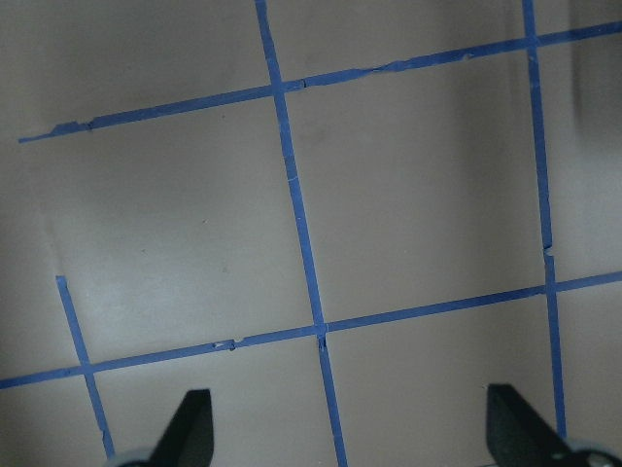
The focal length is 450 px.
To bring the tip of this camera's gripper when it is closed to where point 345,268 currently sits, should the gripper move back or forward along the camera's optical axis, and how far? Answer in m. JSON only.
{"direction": "forward", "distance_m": 0.293}

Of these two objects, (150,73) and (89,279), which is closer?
(150,73)

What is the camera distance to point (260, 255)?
450 millimetres

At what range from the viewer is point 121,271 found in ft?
1.48

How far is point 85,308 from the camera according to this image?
458mm

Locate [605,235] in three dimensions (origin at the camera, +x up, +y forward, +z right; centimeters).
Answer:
(-0.2, 45.0, 29.2)

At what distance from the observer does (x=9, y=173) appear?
432mm

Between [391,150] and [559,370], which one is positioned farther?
[559,370]

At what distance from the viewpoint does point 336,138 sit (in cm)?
42.9

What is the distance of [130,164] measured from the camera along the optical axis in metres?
0.43

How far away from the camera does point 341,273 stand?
45.4cm

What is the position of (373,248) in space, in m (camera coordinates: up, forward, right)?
(-0.015, 0.450, 0.060)

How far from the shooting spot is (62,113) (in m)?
0.42

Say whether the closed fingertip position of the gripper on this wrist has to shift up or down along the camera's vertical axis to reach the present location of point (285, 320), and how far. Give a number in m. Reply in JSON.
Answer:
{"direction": "down", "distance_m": 0.031}

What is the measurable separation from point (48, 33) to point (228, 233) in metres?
0.24

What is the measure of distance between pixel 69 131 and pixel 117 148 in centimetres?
4.6

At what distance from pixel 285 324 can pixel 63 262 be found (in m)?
0.23

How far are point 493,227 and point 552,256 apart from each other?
6.9 cm

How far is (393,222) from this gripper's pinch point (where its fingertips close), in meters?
0.30

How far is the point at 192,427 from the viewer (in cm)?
12.3

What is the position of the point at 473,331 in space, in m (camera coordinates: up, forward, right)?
(-0.101, 0.467, 0.166)

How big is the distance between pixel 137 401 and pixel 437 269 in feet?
1.12

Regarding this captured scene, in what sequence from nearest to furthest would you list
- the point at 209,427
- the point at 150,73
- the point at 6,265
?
the point at 209,427
the point at 150,73
the point at 6,265

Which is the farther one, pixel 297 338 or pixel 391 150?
pixel 297 338

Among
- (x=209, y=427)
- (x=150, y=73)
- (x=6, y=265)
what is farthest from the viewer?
(x=6, y=265)

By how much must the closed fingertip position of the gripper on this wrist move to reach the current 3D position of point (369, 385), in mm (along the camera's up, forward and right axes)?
(-103, 317, 48)

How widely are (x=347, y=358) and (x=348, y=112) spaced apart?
24.8 cm
